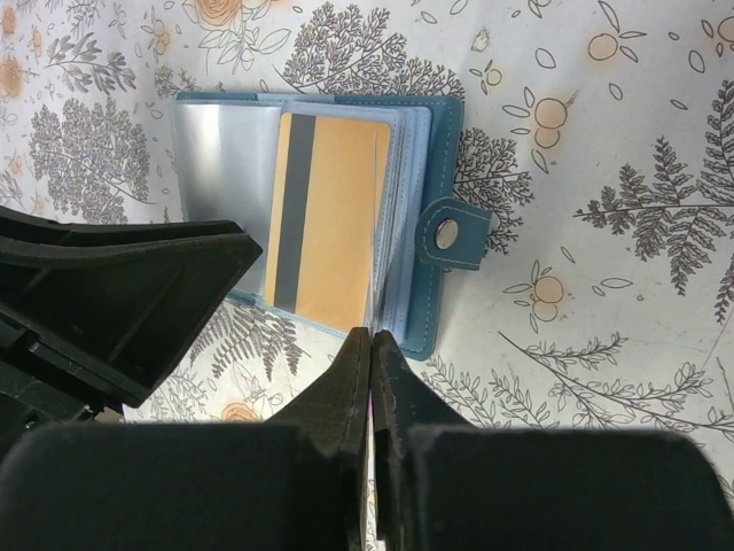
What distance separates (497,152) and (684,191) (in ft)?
0.20

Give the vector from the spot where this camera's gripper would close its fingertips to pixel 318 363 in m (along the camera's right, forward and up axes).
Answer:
(-0.025, 0.092, -0.023)

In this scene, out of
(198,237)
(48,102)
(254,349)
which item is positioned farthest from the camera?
(48,102)

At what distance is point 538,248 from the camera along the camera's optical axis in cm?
17.3

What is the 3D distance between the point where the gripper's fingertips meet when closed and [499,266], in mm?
62

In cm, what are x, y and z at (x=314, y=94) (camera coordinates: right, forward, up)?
(-2.3, 21.9, 7.9)

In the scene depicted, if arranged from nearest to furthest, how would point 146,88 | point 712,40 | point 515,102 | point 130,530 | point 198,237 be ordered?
point 130,530 < point 712,40 < point 515,102 < point 198,237 < point 146,88

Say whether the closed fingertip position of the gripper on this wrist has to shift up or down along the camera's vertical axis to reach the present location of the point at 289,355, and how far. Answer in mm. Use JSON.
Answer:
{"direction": "down", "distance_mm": 20}

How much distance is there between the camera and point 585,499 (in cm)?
3.0

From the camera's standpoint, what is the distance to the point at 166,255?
20.4cm

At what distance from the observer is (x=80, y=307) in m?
0.19

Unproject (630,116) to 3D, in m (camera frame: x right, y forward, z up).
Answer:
(0.082, 0.152, 0.049)

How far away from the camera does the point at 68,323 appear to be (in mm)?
190

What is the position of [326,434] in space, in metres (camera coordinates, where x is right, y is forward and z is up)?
(-0.006, 0.074, -0.024)

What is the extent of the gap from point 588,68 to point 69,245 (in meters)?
0.21

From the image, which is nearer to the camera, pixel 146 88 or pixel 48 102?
pixel 146 88

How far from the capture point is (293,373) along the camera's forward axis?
25.2cm

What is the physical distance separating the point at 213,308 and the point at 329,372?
12.9 cm

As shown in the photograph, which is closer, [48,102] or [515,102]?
[515,102]

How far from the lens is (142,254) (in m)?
0.20

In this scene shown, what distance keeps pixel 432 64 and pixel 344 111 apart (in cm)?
3.8

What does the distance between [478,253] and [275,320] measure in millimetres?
118

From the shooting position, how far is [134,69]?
0.953 ft

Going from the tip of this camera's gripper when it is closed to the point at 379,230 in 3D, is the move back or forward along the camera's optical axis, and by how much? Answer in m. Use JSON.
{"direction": "forward", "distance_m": 0.044}

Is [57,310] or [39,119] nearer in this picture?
[57,310]

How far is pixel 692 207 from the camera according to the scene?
5.74 inches

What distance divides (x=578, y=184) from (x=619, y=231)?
0.02 metres
